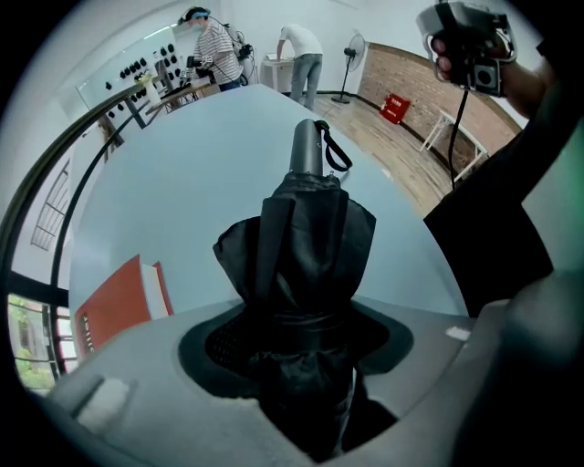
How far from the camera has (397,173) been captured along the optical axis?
53.12 inches

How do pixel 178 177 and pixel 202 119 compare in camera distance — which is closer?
pixel 178 177

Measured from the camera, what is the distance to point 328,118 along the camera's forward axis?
178.9cm

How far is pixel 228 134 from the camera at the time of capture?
0.840 ft

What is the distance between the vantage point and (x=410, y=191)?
1249mm

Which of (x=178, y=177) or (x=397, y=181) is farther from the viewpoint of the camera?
(x=397, y=181)

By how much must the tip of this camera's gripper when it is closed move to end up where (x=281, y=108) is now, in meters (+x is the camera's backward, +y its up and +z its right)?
(-0.207, 0.405, -0.044)

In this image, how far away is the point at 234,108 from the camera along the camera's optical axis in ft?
1.054

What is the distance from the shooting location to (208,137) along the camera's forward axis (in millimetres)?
256

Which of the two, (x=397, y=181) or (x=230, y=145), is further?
(x=397, y=181)

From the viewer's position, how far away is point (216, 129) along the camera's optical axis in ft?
0.881

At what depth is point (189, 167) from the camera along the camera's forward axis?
0.213 meters

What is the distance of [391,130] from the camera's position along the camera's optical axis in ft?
5.995

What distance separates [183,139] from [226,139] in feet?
0.484

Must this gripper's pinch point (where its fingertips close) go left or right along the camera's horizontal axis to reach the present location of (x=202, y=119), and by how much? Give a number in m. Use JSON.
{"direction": "left", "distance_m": 0.290}

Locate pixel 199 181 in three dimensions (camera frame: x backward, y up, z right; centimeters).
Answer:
(-19.8, 8.2, -15.9)

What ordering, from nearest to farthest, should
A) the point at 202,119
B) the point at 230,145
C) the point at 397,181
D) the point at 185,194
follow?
the point at 185,194 < the point at 230,145 < the point at 202,119 < the point at 397,181

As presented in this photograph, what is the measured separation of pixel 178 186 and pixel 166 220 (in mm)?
68

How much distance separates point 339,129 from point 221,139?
2.025 m

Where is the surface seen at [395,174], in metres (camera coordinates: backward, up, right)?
(-1.338, 0.657, 1.194)

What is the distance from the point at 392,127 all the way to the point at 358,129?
1.025m

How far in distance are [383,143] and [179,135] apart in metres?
2.327

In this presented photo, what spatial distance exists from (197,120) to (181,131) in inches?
2.45

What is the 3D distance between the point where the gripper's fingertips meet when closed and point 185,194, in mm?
229

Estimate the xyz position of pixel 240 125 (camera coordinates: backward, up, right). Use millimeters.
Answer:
(-273, 255, -130)

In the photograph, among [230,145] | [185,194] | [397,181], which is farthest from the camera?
[397,181]
